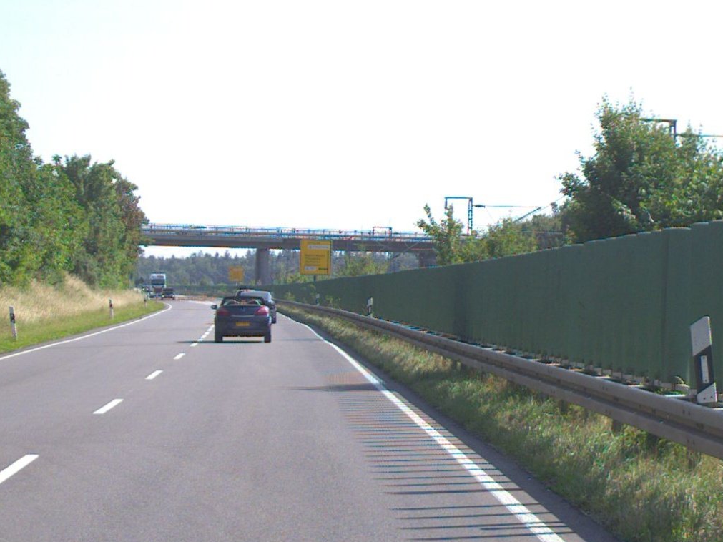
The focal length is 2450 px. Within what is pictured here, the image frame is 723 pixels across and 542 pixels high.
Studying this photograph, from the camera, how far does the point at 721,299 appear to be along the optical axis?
1775 centimetres

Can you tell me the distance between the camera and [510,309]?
34917 millimetres

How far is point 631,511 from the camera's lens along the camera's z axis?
1617cm

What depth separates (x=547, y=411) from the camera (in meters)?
26.8

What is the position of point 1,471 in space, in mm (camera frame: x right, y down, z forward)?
(-2896, 1602, 19609)

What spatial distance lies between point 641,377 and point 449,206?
56.3 meters

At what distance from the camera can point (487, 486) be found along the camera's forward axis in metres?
18.6

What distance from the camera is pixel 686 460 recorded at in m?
19.0

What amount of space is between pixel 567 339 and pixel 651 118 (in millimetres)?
12799

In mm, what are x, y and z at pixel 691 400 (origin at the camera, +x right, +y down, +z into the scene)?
(2391, 937, 17792)

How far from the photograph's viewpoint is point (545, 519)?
16.3m

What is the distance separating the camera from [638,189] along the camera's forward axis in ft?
130

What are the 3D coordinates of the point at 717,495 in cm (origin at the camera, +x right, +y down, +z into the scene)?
(239, 150, 1646)

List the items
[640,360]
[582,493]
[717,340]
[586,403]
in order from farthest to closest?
[586,403]
[640,360]
[582,493]
[717,340]

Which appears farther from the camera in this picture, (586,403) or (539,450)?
(586,403)

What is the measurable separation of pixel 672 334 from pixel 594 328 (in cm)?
532

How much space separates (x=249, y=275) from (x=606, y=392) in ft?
156

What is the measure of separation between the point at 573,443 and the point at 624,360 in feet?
3.94

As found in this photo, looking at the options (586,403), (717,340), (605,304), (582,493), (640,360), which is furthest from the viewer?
(586,403)

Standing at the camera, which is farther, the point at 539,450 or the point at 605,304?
the point at 605,304

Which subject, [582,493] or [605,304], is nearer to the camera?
[582,493]

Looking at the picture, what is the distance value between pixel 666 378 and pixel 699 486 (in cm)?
357

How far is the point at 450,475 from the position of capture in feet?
63.6
